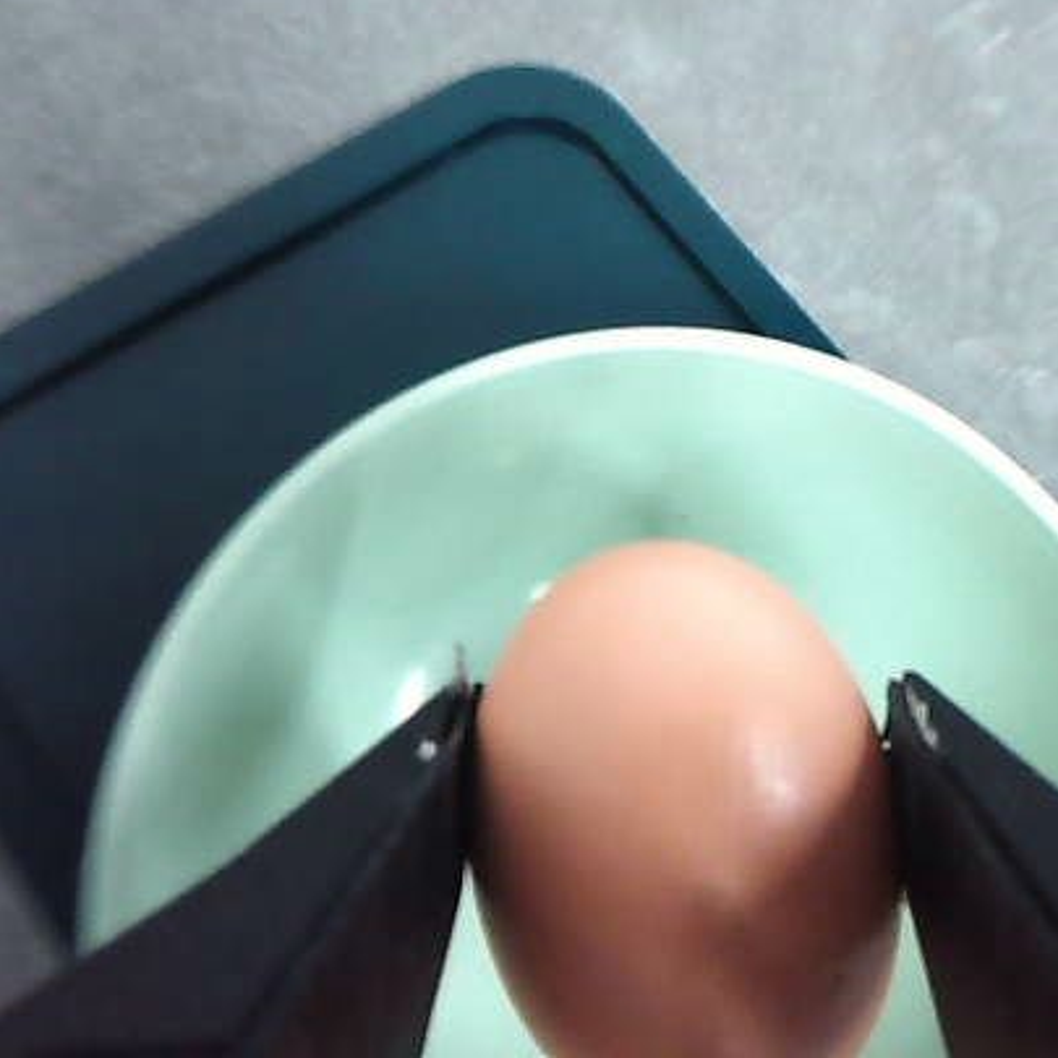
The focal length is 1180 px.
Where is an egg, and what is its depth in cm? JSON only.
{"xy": [688, 863], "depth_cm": 10.1}
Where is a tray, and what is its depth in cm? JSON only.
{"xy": [30, 502], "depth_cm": 20.9}
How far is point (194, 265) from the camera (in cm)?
22.6
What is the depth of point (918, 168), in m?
0.266
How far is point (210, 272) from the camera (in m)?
0.226
